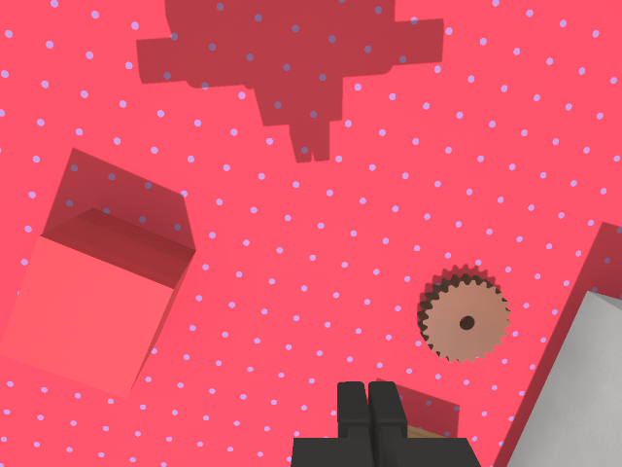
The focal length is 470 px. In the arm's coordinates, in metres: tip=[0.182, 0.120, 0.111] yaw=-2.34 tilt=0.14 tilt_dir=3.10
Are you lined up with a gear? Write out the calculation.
Gear: at (469, 330)
Spot straight below the gripper: (324, 270)
Error right in the picture ≈ 0.070 m
Error up in the picture ≈ -0.031 m
Picture right, in the arm's axes = (cos(yaw), sin(yaw)) = (cos(-2.34), sin(-2.34)) = (-0.696, -0.718)
Picture up, in the arm's axes = (-sin(yaw), cos(yaw)) = (0.718, -0.696)
Move = error right × picture right + error up × picture up = 0.070 × (-0.696, -0.718) + (-0.031) × (0.718, -0.696) = (-0.071, -0.029) m
Goal = tip + move = (0.182, 0.120) + (-0.071, -0.029) = (0.111, 0.091) m
Distance to move = √((-0.071)² + (-0.029)²) = 0.077 m
Lined up (within 0.02 m)? 0.077 ≥ 0.02, so no
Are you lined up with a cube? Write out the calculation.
Cube: at (95, 301)
Spot straight below the gripper: (324, 270)
Error right in the picture ≈ -0.090 m
Error up in the picture ≈ 0.009 m, after correcting for the viewing angle (in raw pixels, the point is below the landing spot)
Picture right, in the arm's axes = (cos(yaw), sin(yaw)) = (cos(-2.34), sin(-2.34)) = (-0.696, -0.718)
Picture up, in the arm's axes = (-sin(yaw), cos(yaw)) = (0.718, -0.696)
Move = error right × picture right + error up × picture up = -0.090 × (-0.696, -0.718) + 0.009 × (0.718, -0.696) = (0.069, 0.058) m
Goal = tip + move = (0.182, 0.120) + (0.069, 0.058) = (0.251, 0.178) m
Distance to move = √(0.069² + 0.058²) = 0.090 m
Lined up (within 0.02 m)? 0.090 ≥ 0.02, so no
